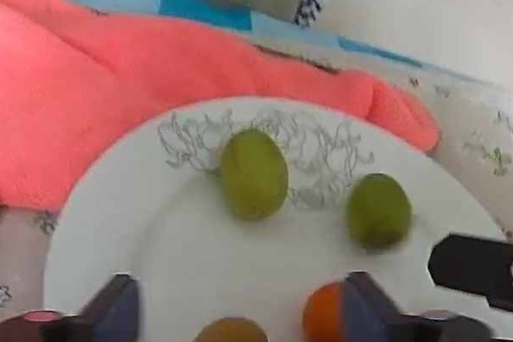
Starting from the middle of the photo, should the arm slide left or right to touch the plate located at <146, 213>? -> left
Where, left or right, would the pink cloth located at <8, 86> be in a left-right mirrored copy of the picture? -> right
